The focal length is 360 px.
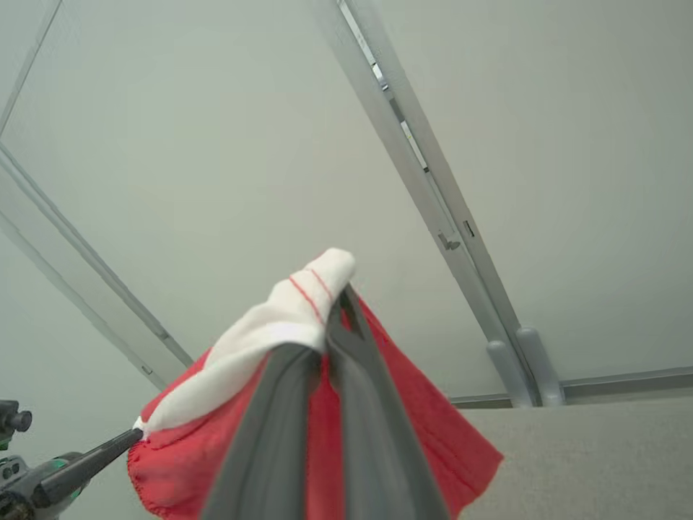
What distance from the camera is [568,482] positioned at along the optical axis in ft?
1.017

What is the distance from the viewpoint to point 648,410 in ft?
1.057

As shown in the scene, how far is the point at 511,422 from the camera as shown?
0.374m

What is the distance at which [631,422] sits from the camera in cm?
32.1

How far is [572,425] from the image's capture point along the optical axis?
1.129ft

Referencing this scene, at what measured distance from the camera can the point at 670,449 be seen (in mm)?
293

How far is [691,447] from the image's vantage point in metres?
0.286

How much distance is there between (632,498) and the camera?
0.280 m

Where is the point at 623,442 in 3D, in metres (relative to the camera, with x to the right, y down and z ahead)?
(0.231, 0.153, 0.313)

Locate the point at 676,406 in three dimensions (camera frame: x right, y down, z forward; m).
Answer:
(0.278, 0.123, 0.315)

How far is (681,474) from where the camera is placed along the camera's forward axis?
0.276 m

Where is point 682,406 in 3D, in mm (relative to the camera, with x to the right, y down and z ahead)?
(281, 123, 313)
